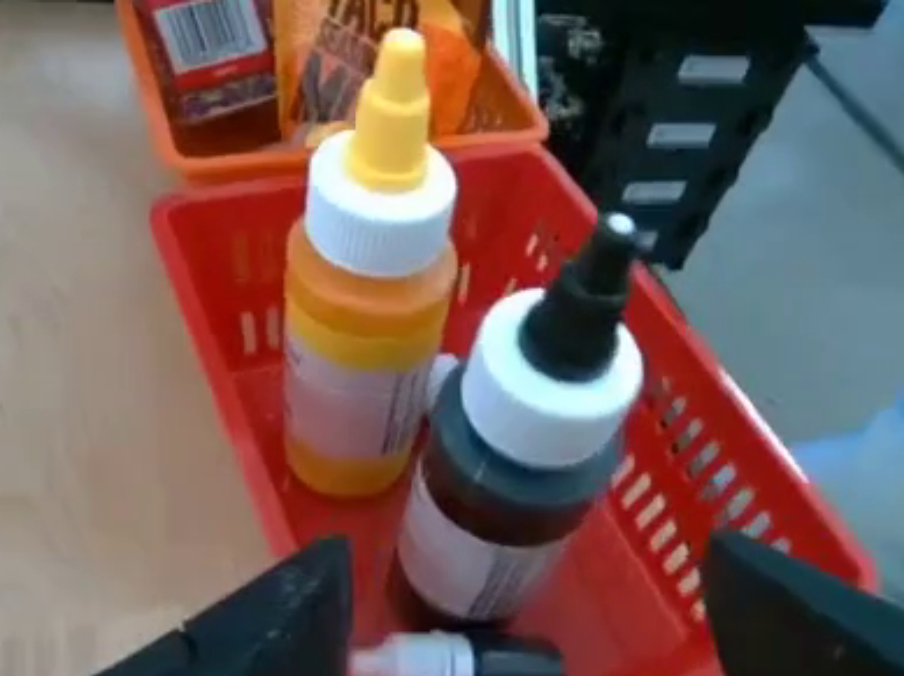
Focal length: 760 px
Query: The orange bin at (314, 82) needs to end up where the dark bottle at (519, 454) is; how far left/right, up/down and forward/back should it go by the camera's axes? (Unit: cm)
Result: 5.3 centimetres to the right, then 10.9 centimetres down, then 10.5 centimetres back
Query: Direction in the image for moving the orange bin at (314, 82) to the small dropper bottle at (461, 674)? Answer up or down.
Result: down
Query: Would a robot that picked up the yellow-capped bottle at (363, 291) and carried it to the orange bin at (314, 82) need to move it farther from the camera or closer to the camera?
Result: farther
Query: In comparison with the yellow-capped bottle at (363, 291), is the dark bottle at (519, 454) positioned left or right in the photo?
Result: right
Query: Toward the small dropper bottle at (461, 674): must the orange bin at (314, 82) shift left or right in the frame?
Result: right
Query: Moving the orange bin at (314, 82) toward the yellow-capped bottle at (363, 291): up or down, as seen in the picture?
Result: down
